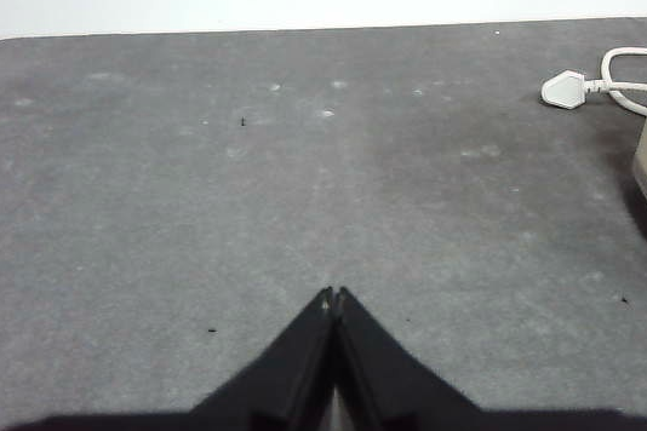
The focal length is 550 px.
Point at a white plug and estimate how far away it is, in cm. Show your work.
Location: (567, 87)
Edge pixels: (543, 83), (584, 94)
Span in the image = √((584 − 543)² + (94 − 83)²) = 42 px
Actual span ≈ 3.7 cm
Depth = focal length × actual span ÷ span in the image = 550 × 3.7 ÷ 42 = 48.5 cm
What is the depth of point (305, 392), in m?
0.087
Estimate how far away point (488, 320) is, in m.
0.285
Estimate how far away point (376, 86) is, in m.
0.550
